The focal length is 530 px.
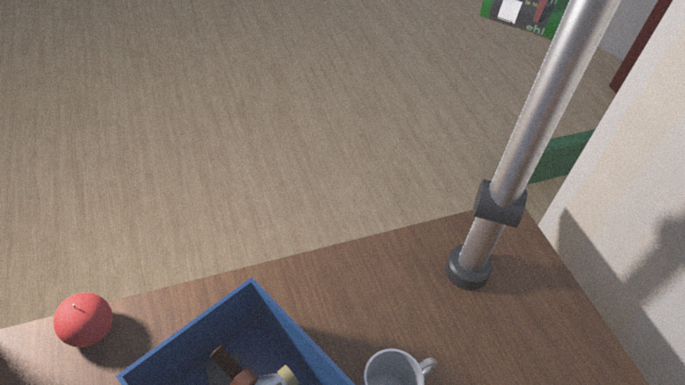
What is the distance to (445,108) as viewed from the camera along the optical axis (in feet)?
8.44

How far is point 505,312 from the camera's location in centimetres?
84.0

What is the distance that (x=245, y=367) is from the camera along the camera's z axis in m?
0.75

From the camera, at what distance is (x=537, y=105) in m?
0.59

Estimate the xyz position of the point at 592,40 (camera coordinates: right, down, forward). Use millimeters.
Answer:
(244, -148, 516)

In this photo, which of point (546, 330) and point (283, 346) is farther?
point (546, 330)

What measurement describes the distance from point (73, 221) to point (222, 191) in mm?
564

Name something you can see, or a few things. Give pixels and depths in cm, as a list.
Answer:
- mug (396, 369): 73.7 cm
- bolt (233, 368): 64.4 cm
- bottle (526, 14): 81.2 cm

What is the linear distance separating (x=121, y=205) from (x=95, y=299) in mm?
1429

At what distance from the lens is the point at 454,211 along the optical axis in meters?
2.16

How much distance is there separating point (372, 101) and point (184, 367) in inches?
78.63

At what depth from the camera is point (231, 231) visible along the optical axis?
202.4 cm

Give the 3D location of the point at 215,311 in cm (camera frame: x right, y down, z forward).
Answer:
(-16.5, 15.5, 68.8)

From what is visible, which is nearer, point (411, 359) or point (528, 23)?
point (411, 359)

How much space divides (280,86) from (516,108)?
3.822 feet

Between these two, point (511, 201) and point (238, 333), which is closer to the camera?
point (511, 201)

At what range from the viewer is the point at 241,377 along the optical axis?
63.2 centimetres

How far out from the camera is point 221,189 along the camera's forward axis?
7.068ft
